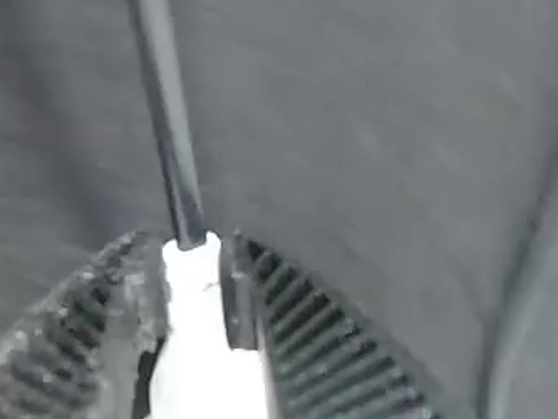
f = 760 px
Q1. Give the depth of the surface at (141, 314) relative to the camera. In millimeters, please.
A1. 113 millimeters.

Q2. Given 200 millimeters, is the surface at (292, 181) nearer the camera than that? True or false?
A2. True.

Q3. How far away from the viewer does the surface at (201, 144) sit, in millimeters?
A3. 130 millimeters.

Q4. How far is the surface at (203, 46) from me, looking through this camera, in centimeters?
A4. 13 centimeters.

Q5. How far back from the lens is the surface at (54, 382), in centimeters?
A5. 9 centimeters.

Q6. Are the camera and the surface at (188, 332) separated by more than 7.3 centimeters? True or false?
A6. True.

